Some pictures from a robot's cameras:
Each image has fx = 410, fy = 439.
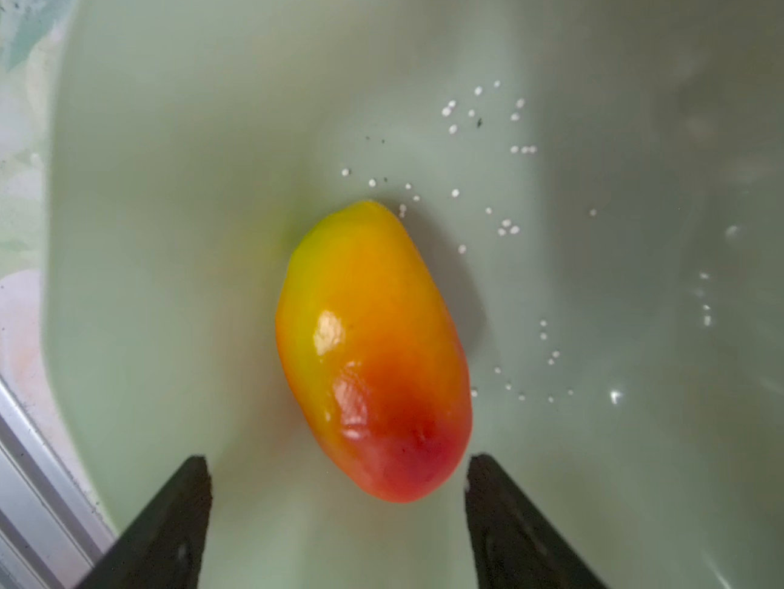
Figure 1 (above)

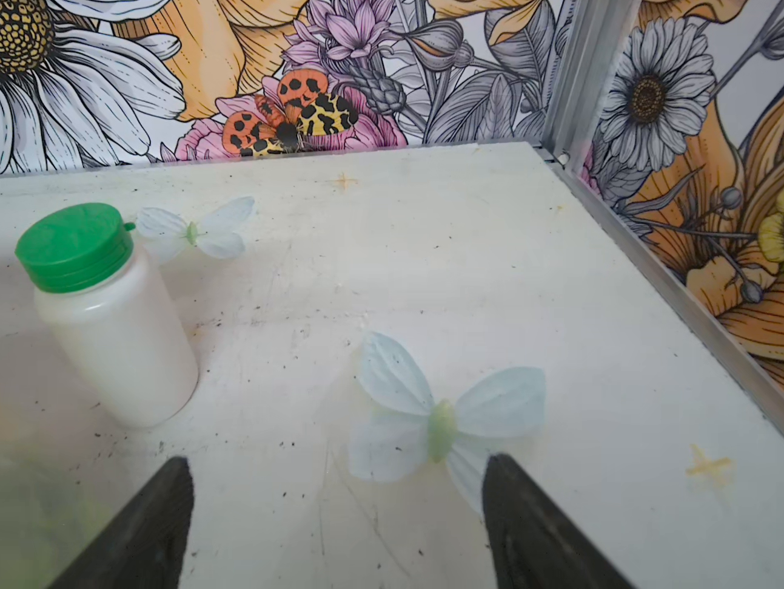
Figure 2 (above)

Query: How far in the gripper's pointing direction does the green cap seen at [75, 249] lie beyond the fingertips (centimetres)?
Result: 8.2 centimetres
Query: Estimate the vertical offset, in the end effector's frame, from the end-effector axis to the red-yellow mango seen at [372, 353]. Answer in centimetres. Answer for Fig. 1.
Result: Up 2.3 centimetres
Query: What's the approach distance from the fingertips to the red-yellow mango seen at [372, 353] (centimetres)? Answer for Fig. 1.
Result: 1.4 centimetres
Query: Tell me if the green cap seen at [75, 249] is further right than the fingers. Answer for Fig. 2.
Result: No
